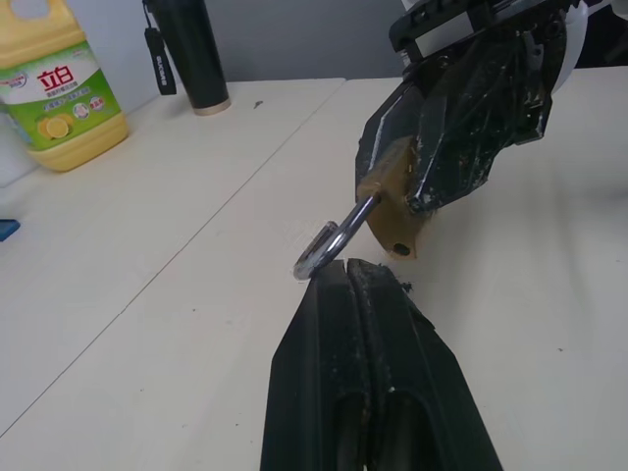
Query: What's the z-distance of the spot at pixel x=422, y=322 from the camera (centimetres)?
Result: Roughly 7.0 centimetres from the viewpoint.
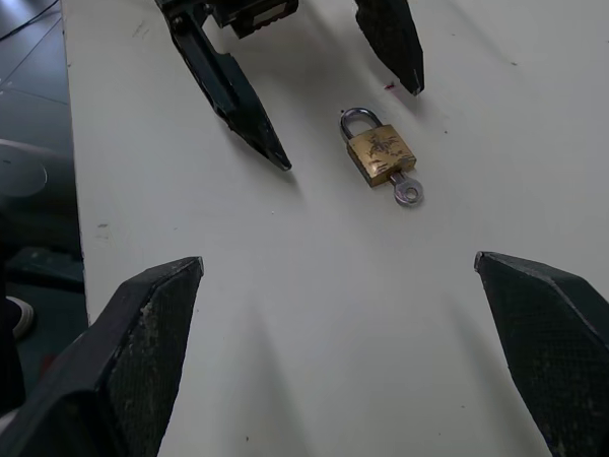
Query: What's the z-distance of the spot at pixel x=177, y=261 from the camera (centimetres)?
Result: Roughly 9.6 centimetres from the viewpoint.
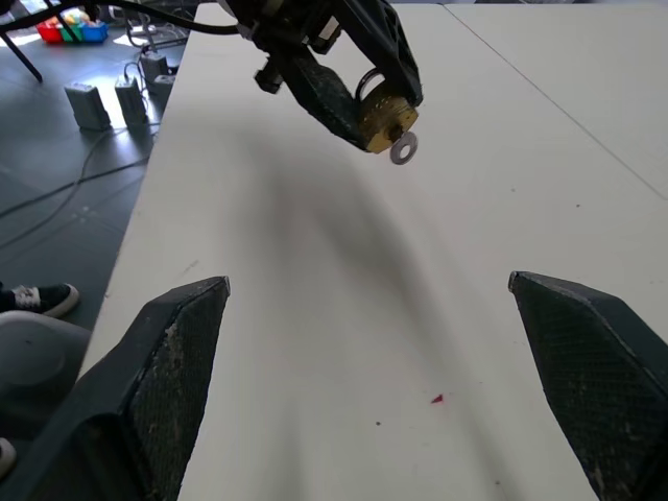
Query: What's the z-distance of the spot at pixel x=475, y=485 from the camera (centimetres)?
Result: Roughly 16.5 centimetres from the viewpoint.
